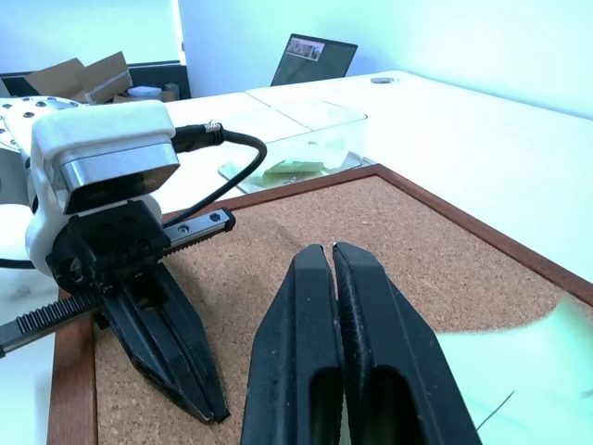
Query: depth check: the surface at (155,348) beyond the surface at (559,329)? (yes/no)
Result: no
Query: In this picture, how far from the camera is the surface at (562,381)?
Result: 0.169 m
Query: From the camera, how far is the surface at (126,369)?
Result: 0.176 m
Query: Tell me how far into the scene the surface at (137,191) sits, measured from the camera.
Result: 0.162 m
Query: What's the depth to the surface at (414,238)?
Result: 0.268 m
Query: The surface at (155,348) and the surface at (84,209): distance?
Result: 0.066 m
